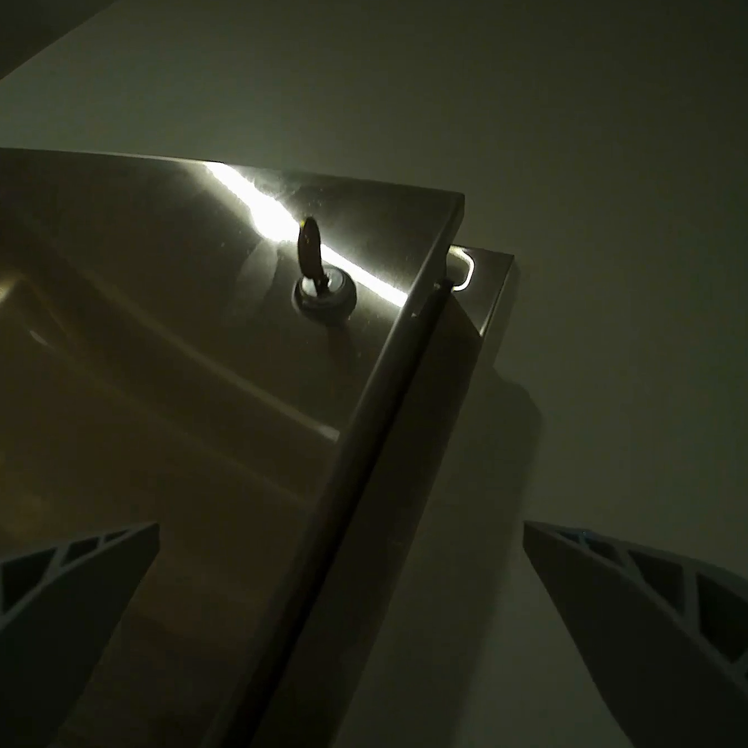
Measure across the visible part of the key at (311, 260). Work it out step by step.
Real size ~ 2.4 cm
Edge pixels: (304, 220), (316, 287)
Size in pixels = sqrt((316 - 304)**2 + (287 - 220)**2) = 68 px
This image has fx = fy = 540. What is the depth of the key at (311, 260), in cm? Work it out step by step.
Depth = focal length * real size / size in pixels = 540 * 2.4 / 68 = 19.1 cm
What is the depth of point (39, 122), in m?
0.467
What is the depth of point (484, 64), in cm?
40.7
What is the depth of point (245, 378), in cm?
18.1
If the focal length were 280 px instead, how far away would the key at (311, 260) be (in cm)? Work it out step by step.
Depth = focal length * real size / size in pixels = 280 * 2.4 / 68 = 9.9 cm
